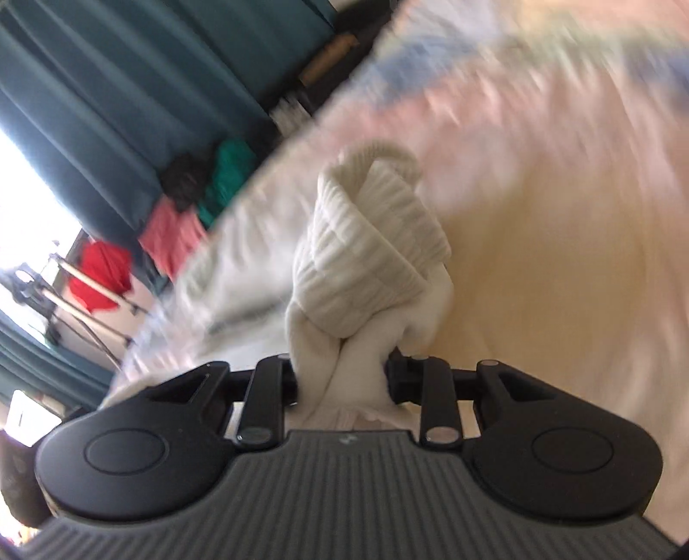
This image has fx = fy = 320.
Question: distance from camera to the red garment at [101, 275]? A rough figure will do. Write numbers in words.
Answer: one hundred two centimetres

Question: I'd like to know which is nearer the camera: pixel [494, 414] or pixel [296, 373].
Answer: pixel [494, 414]

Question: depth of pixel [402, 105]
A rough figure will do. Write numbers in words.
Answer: forty-four centimetres

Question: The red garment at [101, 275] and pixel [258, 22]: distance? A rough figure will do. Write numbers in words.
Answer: one hundred thirty-eight centimetres

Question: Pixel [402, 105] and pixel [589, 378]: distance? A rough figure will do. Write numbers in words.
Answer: forty-three centimetres

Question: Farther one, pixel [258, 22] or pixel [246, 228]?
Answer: pixel [258, 22]

